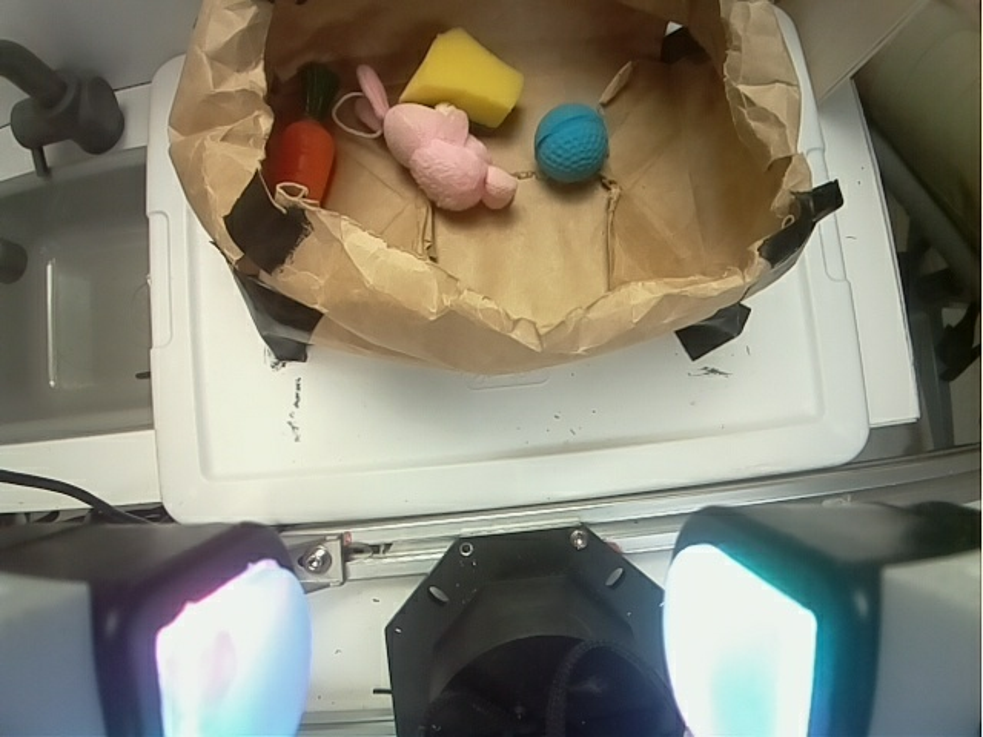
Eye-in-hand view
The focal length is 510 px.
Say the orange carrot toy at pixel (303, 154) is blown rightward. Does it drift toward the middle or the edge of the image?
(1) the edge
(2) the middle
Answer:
2
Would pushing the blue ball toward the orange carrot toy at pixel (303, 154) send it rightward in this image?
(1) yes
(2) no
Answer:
2
